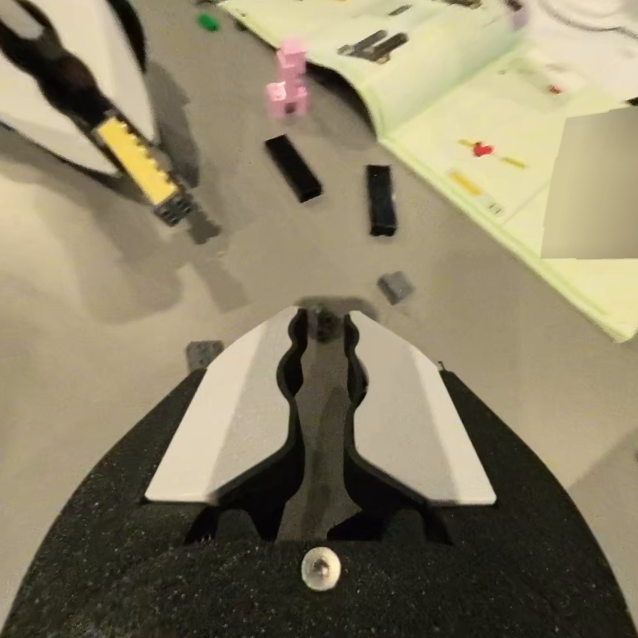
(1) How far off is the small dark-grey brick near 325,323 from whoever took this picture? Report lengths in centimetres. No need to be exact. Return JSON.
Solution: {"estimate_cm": 18}
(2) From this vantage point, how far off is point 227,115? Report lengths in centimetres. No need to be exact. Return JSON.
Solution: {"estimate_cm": 24}
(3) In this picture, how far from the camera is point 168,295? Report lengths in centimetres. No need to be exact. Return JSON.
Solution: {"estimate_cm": 19}
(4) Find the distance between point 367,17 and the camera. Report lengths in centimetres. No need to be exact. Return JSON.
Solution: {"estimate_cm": 27}
